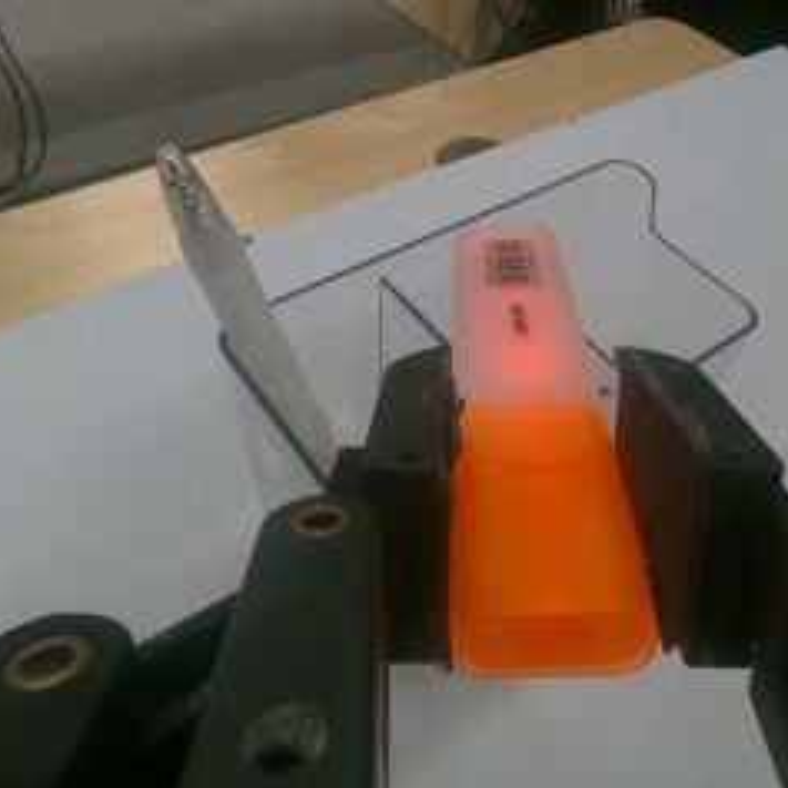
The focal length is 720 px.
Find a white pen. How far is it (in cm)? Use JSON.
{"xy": [244, 327], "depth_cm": 14.8}
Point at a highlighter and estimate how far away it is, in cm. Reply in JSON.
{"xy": [530, 483], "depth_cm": 9.6}
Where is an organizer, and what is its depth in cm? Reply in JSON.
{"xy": [699, 277], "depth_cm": 20.4}
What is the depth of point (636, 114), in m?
0.43
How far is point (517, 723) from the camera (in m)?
0.21
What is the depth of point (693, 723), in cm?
21.0
